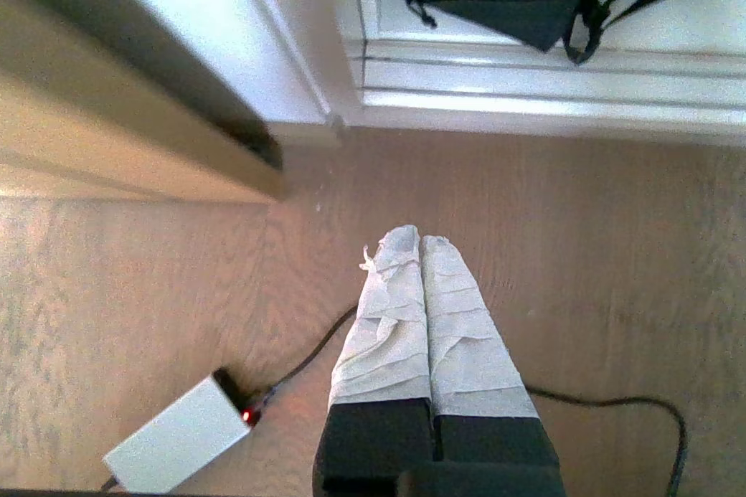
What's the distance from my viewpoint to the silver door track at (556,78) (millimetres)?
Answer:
~628 mm
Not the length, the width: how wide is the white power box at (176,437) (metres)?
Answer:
~0.102 m
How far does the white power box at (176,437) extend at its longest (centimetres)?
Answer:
~22.0 cm
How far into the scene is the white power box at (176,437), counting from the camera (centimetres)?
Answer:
~67.3 cm
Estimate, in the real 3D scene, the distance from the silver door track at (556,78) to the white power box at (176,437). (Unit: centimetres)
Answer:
~73.8 cm
